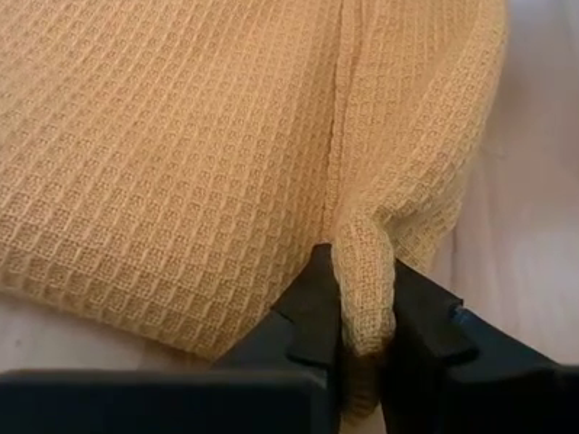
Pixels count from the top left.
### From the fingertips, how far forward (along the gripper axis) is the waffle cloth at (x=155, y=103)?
around 1.4 centimeters

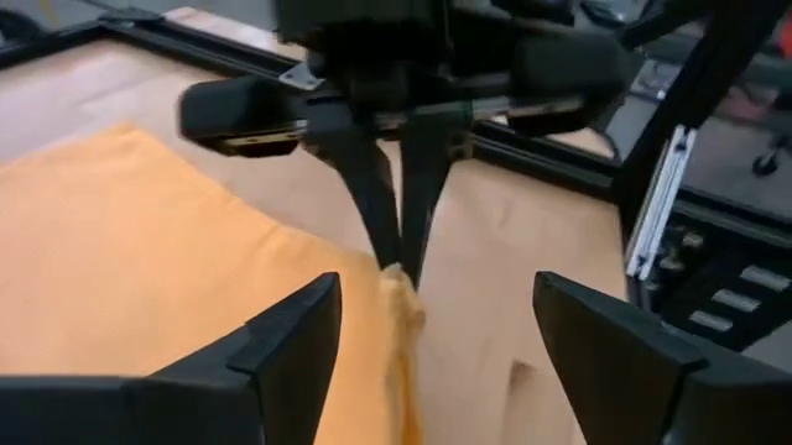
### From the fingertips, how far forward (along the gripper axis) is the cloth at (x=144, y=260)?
around 18.9 centimeters

